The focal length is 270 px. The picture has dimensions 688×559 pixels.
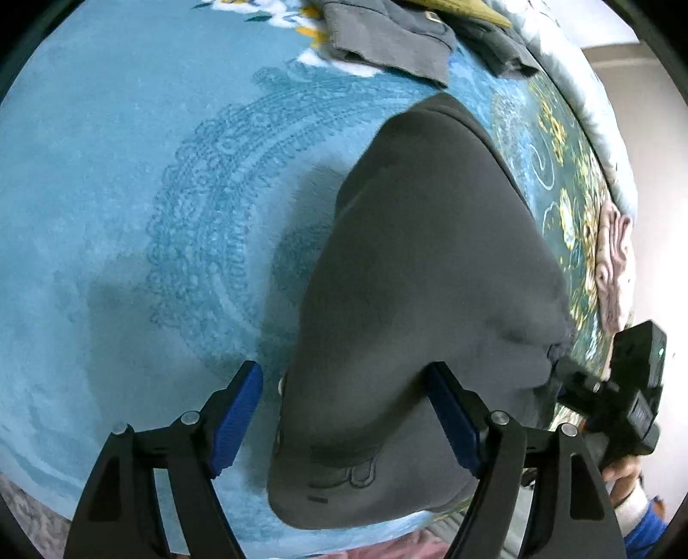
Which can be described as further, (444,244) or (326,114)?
(326,114)

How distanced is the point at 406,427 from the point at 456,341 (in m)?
0.04

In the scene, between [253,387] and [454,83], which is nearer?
[253,387]

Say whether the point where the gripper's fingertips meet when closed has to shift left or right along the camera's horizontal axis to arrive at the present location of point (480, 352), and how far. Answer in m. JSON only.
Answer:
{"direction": "right", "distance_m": 0.066}

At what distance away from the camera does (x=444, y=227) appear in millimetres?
85

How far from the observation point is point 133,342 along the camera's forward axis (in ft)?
0.34

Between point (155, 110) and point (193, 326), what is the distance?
12.0 centimetres

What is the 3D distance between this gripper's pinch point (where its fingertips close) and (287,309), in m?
0.04

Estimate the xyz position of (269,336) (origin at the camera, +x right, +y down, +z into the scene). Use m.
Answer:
(-0.036, 0.023, 0.130)

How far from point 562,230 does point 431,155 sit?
0.31 m

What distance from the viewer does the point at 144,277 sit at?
102mm

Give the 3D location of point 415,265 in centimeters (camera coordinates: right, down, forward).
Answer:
(2.5, -0.9, 8.7)

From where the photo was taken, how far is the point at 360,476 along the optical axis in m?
0.10

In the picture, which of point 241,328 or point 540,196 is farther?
point 540,196

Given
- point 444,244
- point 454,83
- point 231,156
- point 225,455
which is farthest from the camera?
point 454,83

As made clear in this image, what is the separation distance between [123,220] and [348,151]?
4.93 inches

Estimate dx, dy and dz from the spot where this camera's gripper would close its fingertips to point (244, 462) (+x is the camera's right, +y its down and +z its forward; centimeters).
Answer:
(-6.0, 7.1, 0.0)

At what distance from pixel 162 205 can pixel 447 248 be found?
0.13 meters

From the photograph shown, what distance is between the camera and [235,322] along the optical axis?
0.12 metres

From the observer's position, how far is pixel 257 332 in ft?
0.42

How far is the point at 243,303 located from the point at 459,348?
103mm

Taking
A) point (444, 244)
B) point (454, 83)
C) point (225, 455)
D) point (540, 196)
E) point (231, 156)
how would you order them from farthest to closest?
point (540, 196), point (454, 83), point (231, 156), point (444, 244), point (225, 455)

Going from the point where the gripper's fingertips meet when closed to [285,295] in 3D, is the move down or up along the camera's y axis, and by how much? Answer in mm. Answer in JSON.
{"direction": "up", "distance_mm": 33}

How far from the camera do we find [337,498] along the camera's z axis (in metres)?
0.10

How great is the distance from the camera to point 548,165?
219mm

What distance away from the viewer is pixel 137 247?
0.323ft

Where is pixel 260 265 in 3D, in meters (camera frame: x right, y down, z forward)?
(-0.039, -0.013, 0.124)
